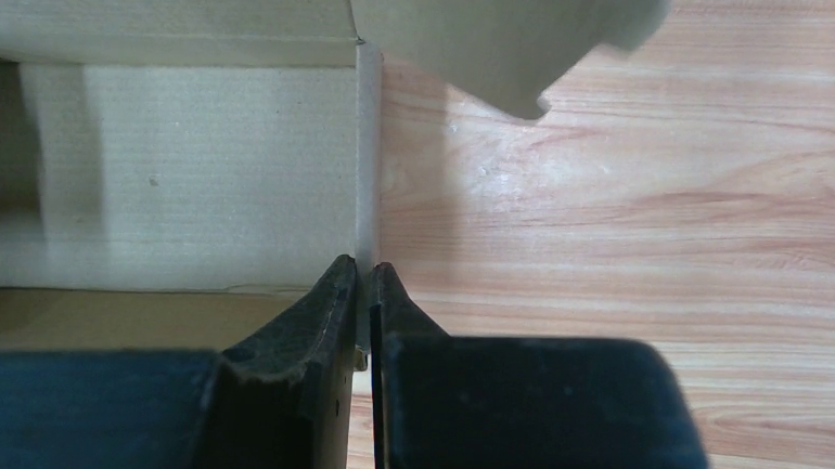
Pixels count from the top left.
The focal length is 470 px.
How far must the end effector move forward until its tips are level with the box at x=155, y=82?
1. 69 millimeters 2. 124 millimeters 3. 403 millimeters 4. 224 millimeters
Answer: 1.
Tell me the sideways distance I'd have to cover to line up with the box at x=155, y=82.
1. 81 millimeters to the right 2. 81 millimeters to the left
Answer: 2.
